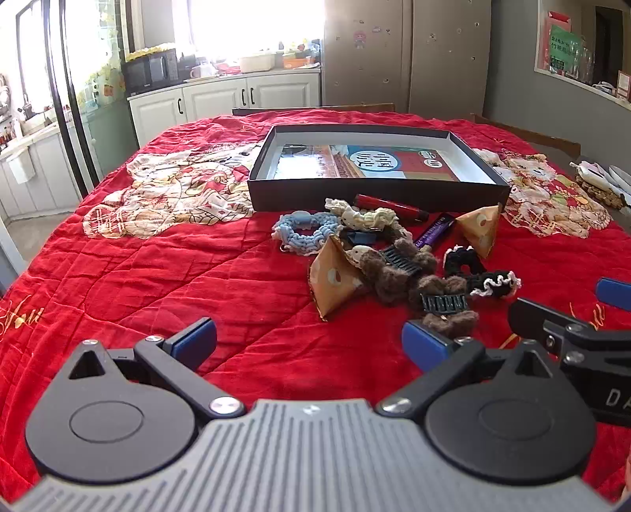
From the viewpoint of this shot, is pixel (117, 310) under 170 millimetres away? No.
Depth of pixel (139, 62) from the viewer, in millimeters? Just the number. 1443
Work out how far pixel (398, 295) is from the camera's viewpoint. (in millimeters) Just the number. 213
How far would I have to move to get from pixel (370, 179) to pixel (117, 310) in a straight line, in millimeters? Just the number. 282
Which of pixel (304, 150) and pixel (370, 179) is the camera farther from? pixel (304, 150)
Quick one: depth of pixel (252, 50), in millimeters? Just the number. 1748
